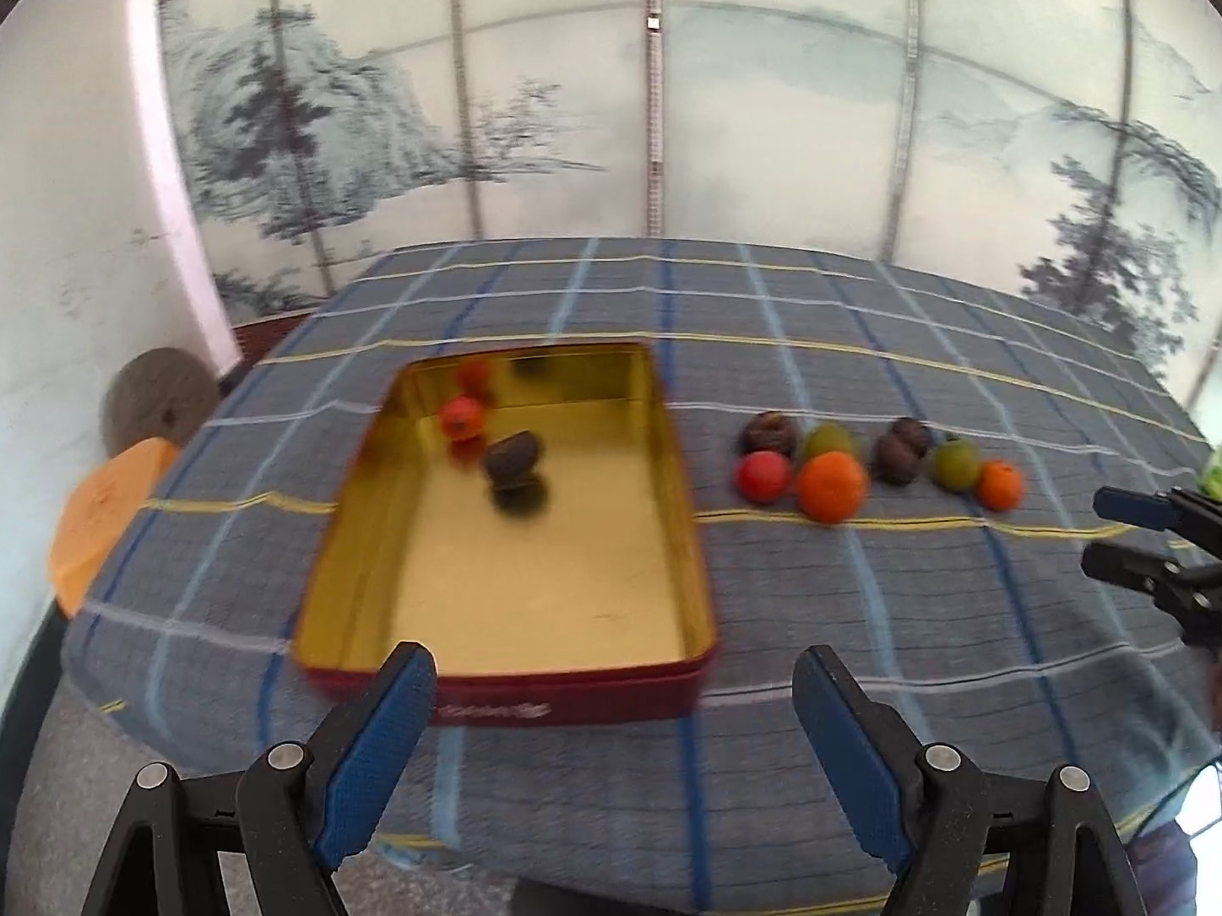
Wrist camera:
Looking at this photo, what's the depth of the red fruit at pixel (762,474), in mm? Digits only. 285
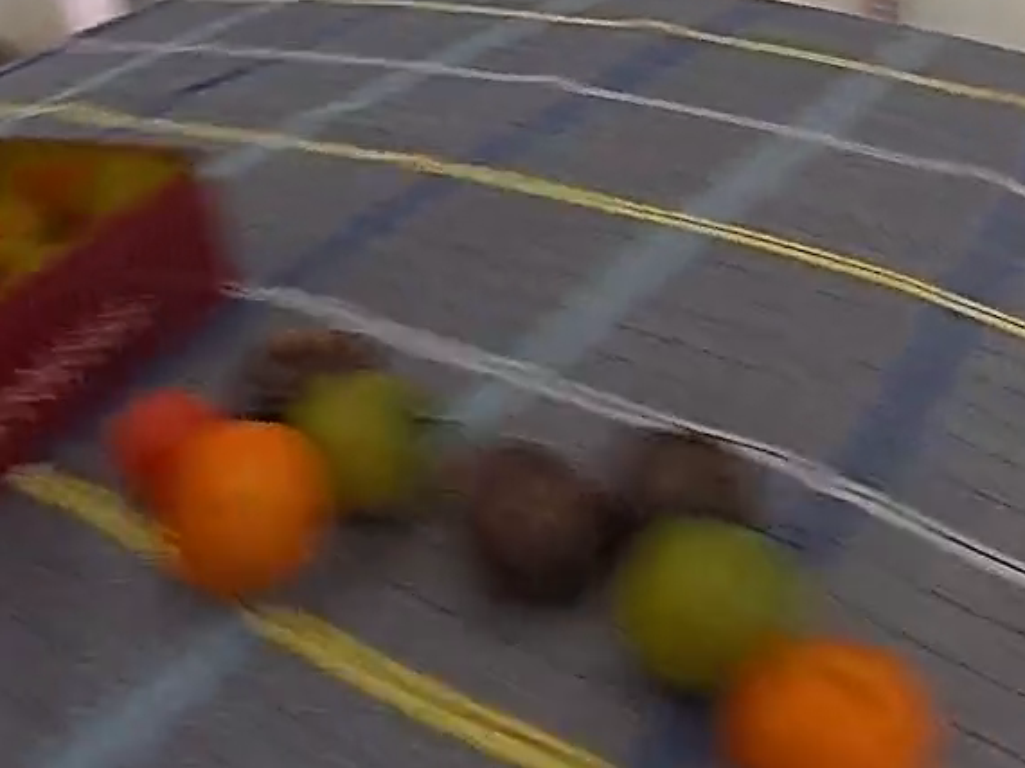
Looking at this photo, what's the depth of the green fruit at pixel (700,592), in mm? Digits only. 205
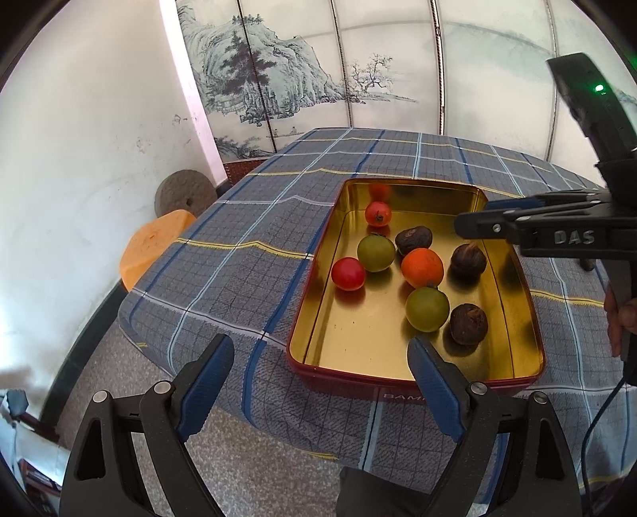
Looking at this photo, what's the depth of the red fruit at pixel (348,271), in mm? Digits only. 211
